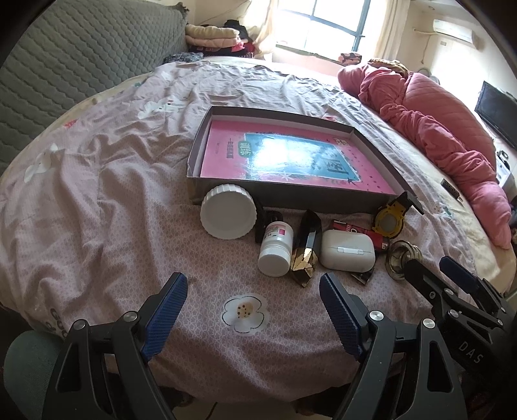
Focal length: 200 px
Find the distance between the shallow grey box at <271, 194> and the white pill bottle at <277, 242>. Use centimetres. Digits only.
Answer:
5.4
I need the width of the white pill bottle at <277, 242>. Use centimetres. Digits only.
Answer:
2.5
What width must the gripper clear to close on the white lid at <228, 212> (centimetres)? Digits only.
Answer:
4.8
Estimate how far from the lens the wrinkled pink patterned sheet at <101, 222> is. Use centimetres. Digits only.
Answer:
16.0
